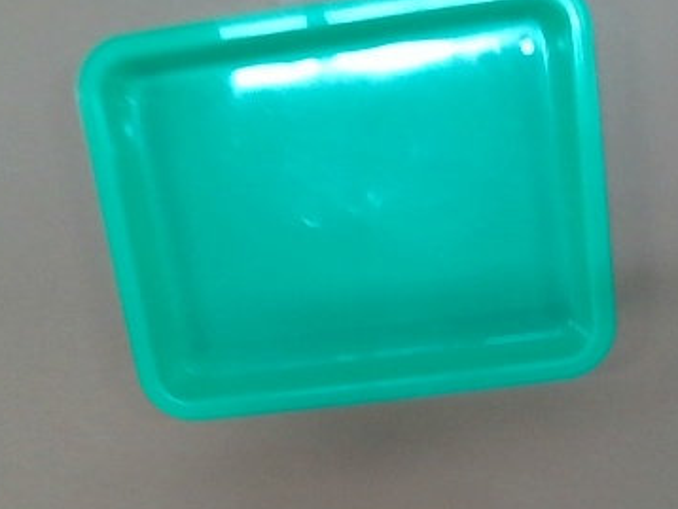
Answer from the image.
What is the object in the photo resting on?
The green tray is on a plain greyish surface.

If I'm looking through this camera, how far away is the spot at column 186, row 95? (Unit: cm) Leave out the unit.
51.4

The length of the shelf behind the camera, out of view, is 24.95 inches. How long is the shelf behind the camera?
24.95 inches

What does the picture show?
An empty, shiny green rectangular tray with rounded corners sits on a plain greyish surface.

